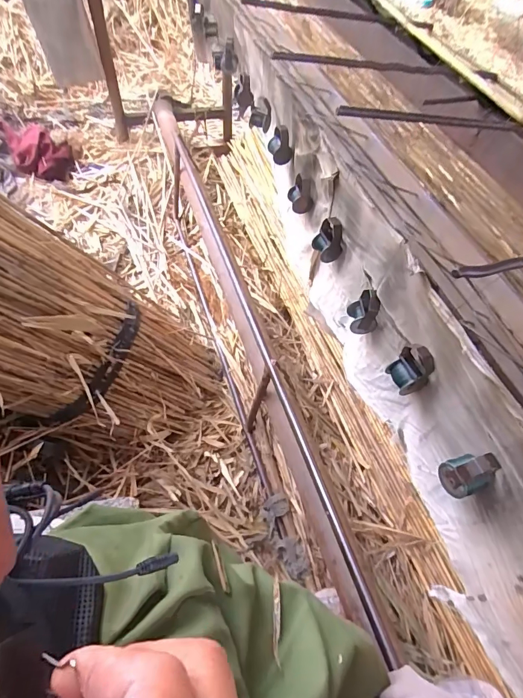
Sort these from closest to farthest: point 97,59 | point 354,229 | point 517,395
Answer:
point 517,395, point 354,229, point 97,59

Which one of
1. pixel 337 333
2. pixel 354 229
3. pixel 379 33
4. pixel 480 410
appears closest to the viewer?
pixel 480 410

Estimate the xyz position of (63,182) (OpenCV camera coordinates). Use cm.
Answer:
(-76.8, -64.4, 151.7)

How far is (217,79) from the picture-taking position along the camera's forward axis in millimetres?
1957

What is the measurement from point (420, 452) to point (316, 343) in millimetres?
609

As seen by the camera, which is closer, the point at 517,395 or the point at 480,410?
the point at 517,395

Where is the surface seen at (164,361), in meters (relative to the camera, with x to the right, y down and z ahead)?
(-0.241, 0.032, 0.973)

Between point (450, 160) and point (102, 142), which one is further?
point (102, 142)

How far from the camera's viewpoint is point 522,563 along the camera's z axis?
0.471 metres

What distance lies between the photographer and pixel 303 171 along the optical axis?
2.764ft

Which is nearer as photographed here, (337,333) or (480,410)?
(480,410)

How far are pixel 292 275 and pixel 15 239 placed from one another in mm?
934

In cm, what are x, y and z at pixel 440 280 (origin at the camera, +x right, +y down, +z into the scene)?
(23.9, -9.2, 52.4)

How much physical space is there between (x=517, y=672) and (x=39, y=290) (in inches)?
36.89

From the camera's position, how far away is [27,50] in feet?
5.388

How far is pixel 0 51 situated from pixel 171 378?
1725mm

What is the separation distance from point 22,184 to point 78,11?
592 millimetres

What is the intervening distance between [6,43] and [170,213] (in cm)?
104.0

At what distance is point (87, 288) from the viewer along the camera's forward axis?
2.733 ft

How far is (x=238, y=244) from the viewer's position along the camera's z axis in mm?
1526

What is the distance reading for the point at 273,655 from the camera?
395 mm

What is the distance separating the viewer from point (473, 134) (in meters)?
0.547

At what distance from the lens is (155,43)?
1906 millimetres
